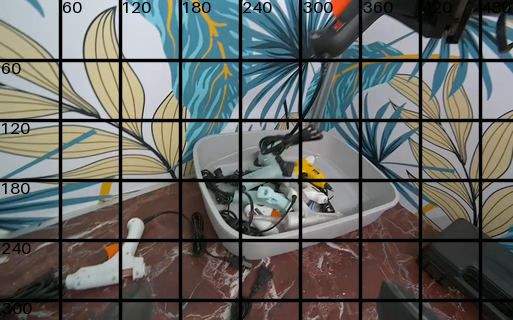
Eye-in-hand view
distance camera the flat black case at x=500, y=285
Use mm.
442 millimeters
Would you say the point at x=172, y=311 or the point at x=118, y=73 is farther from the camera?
The point at x=118, y=73
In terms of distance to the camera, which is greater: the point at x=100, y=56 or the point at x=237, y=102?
The point at x=237, y=102
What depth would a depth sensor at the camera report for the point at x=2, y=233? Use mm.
439 millimeters
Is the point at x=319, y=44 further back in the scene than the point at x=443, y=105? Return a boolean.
False
